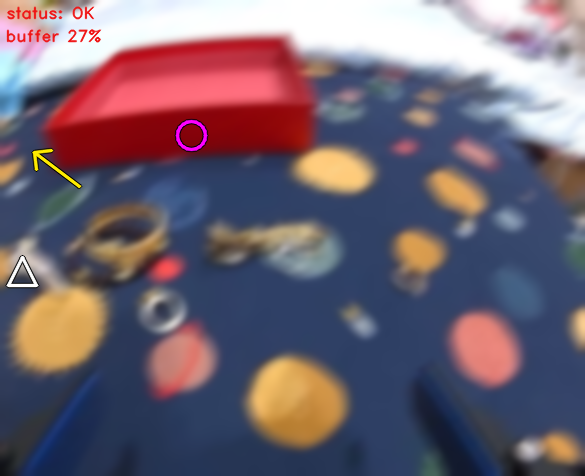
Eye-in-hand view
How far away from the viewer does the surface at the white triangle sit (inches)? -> 8.4 inches
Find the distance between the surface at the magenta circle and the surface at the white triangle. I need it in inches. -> 6.8 inches
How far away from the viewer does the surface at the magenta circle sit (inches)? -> 11.9 inches
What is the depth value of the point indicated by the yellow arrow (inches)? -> 13.3 inches
